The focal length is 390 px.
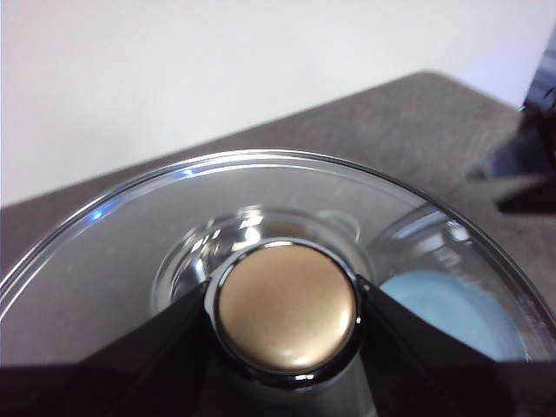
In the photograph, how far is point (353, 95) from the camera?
1012 millimetres

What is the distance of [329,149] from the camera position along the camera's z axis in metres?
0.837

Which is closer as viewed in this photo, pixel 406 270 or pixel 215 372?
pixel 215 372

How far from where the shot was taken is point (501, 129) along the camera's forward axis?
88.9 centimetres

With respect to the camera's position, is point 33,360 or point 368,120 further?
point 368,120

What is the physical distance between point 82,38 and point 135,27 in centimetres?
8.6

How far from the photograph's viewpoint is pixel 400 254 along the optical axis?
0.171 m

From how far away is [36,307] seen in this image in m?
0.152

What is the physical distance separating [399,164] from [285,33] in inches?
14.17

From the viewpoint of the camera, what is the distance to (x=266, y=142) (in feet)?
2.832

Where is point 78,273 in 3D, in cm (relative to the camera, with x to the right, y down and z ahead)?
(-8.4, 2.6, 16.2)

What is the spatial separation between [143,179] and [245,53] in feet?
2.269

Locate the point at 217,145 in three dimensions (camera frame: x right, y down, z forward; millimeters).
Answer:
(-145, -139, 858)

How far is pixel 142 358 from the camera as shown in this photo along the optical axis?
8.1 centimetres

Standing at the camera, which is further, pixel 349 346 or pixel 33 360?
pixel 33 360

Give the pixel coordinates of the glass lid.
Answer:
[131,252]

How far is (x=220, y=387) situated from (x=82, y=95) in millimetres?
713

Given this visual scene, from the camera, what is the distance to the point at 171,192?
18.4cm
